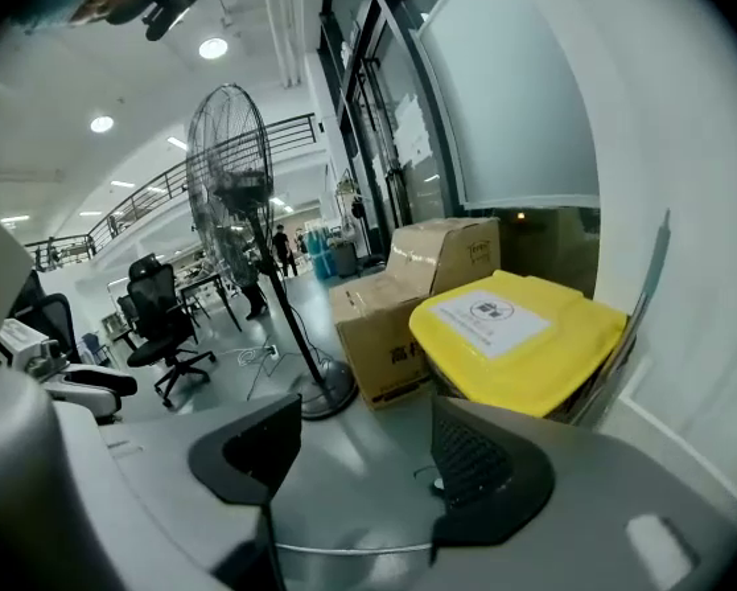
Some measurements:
Along the camera's viewing axis, the spot at pixel column 328, row 343 is 5 ft out.
As for the spot at pixel column 390, row 241 and the spot at pixel column 497, row 348, the farther away is the spot at pixel column 390, row 241.
The spot at pixel column 190, row 238 lies at roughly 12 ft from the camera.
The scene depth at the spot at pixel column 312, row 209 is 15 ft.
The distance between the lens and the spot at pixel column 527, row 339 is 1 ft.
